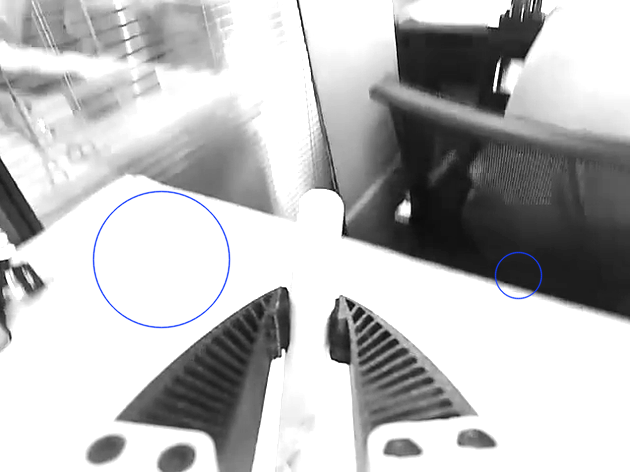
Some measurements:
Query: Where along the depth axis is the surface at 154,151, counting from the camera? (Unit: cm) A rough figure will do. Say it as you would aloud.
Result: eighty-six centimetres
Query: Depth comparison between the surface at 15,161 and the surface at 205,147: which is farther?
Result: the surface at 205,147
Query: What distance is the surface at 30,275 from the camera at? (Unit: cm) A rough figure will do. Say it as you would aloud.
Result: fifty-two centimetres
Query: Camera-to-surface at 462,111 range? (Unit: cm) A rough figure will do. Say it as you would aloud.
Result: fifty centimetres
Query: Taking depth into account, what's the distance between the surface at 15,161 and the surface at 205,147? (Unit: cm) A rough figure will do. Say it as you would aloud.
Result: thirty-nine centimetres
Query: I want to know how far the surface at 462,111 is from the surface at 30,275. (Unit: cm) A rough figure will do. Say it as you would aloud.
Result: fifty-three centimetres
